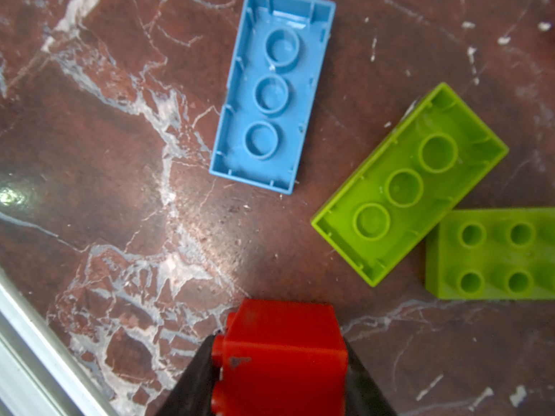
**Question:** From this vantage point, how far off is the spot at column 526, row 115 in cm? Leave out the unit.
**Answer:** 9.7

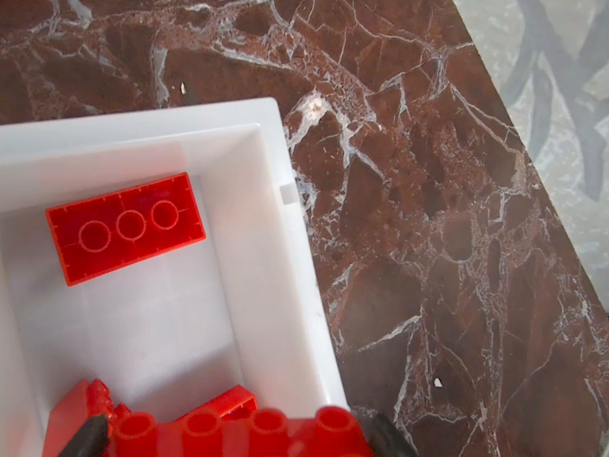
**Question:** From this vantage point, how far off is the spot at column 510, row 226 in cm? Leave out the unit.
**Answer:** 34.5

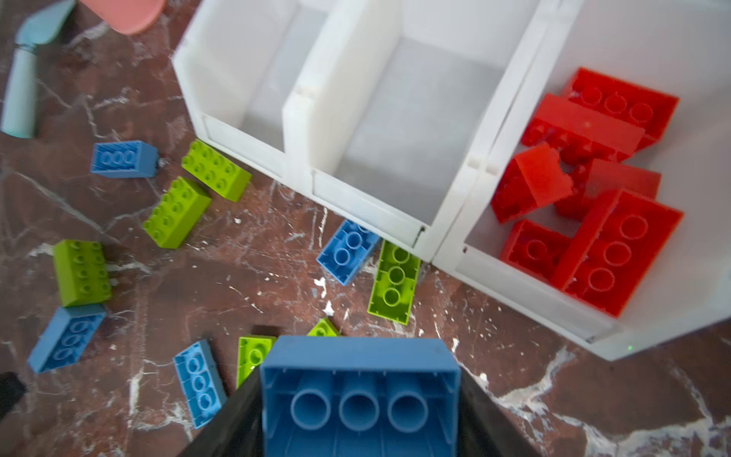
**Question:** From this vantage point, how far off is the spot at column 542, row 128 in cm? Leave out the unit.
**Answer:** 18.4

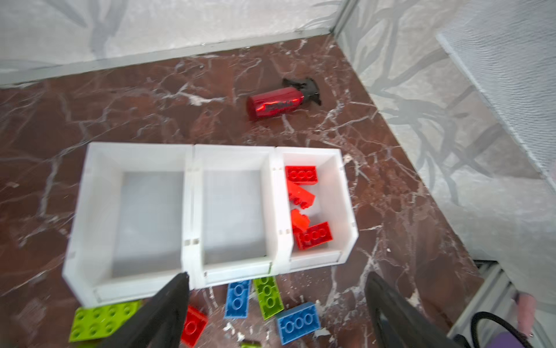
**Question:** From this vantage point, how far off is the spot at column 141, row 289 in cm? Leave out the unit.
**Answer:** 24.3

